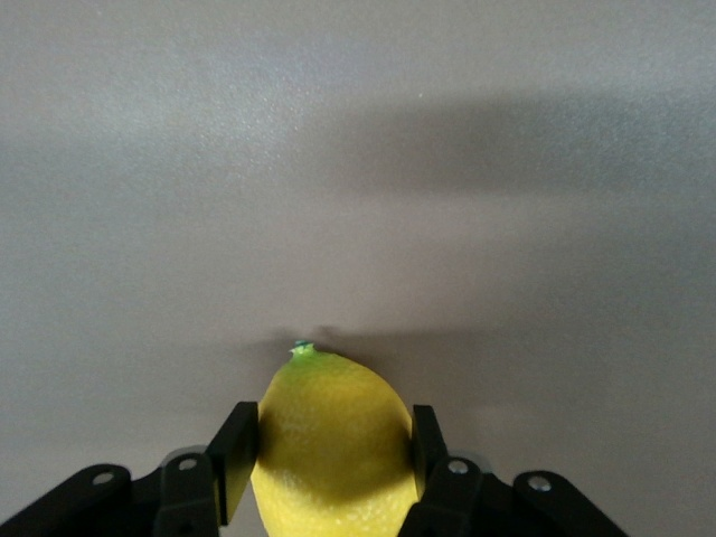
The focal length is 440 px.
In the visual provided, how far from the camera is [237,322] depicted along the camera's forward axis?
18.2 centimetres

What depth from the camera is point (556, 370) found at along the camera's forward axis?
0.591ft

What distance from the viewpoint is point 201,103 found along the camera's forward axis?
0.158 meters

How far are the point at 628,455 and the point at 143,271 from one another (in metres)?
0.223

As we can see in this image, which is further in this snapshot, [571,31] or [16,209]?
[16,209]

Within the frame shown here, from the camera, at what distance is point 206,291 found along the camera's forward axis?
0.587 ft

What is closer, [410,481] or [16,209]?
[410,481]

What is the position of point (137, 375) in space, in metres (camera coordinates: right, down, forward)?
(-0.100, 0.046, 0.193)

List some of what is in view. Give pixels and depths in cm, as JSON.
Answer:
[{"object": "lemon", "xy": [330, 449], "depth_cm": 13.3}]

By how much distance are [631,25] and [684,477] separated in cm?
18.7

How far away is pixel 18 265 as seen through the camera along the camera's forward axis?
7.11 inches

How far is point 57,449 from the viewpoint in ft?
0.679

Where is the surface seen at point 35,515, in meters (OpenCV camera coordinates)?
(-0.070, 0.052, 0.092)

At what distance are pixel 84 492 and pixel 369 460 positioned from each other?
7.5 centimetres

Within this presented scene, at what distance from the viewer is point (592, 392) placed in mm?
182

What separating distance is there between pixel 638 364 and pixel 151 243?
0.205 metres

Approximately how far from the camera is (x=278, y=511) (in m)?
0.135

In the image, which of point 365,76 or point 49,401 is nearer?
point 365,76
